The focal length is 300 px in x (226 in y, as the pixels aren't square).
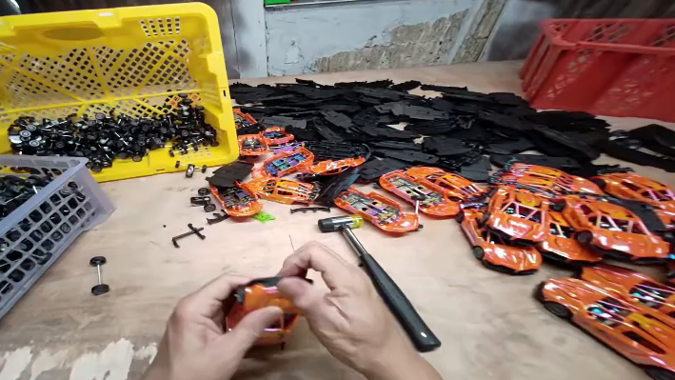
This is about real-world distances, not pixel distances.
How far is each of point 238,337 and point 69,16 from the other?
57.2 centimetres

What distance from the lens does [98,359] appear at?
255mm

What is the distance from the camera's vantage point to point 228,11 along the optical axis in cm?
154.4

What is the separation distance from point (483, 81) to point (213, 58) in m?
0.956

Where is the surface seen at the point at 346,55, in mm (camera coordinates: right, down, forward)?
(53, -1205, 2078)

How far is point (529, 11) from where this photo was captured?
218.2 centimetres

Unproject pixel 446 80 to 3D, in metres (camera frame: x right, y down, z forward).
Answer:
(0.333, -0.478, 1.117)

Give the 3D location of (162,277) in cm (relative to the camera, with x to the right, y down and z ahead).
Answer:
(-22.2, 15.5, 34.4)

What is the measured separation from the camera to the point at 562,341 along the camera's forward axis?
39.2 cm

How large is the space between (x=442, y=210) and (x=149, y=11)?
59.1cm

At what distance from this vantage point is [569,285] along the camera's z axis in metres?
0.437

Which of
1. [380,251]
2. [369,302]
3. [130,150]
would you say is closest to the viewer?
[369,302]

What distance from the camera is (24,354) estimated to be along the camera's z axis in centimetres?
23.7

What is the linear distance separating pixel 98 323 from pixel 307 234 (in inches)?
11.92

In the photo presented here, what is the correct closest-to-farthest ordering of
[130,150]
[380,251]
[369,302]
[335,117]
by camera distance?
[369,302], [380,251], [130,150], [335,117]

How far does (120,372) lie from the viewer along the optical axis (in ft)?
0.823

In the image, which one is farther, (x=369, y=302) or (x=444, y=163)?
(x=444, y=163)

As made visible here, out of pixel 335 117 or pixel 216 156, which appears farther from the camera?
pixel 335 117

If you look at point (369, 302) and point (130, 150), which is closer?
point (369, 302)

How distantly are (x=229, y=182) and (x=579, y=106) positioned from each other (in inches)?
35.31

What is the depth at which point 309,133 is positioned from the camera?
0.680 metres

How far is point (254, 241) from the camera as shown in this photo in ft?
1.386

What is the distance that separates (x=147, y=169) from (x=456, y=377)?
570mm
